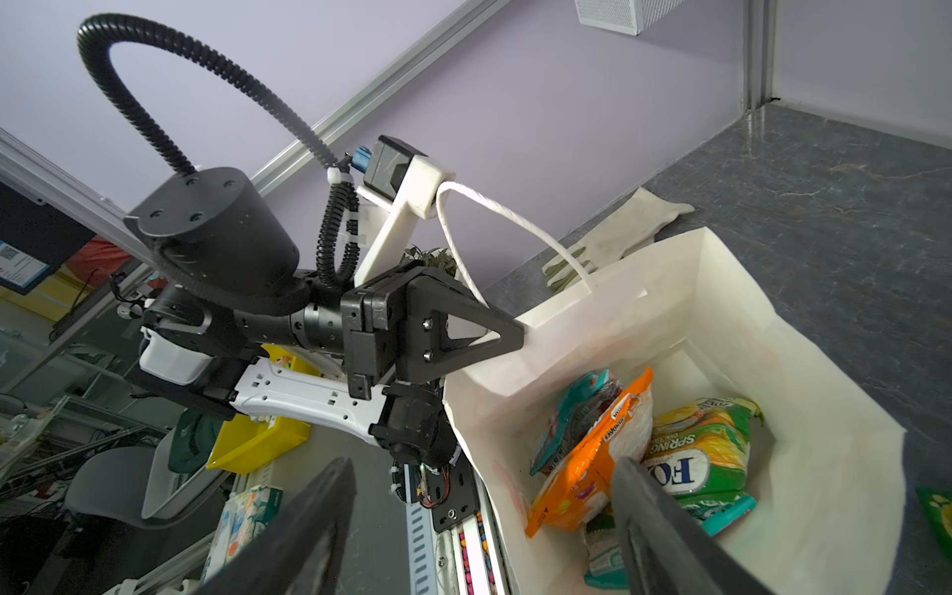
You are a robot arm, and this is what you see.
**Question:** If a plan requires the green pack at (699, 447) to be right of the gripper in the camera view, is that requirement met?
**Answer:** Yes.

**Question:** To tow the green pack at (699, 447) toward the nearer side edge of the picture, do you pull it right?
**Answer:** Yes.

